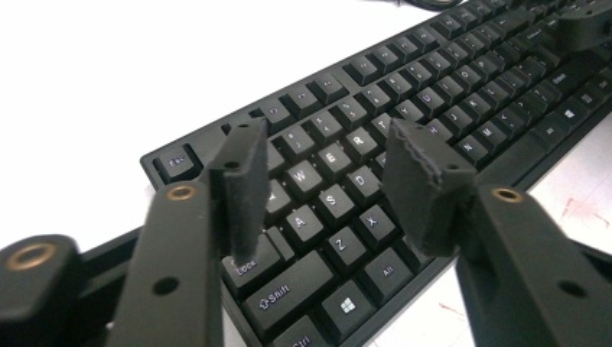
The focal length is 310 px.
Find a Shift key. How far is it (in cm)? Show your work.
Position in the image: (283, 298)
Edges: (251, 324), (327, 266)
Size in the image = sqrt((327 - 251)^2 + (324 - 266)^2) = 96 px
True size ≈ 3.8 cm
Depth = focal length * true size / size in the image = 310 * 3.8 / 96 = 12.3 cm
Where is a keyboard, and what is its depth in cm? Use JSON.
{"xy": [471, 75], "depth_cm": 20.0}
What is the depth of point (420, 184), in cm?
8.9
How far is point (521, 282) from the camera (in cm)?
5.5
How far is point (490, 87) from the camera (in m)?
0.197
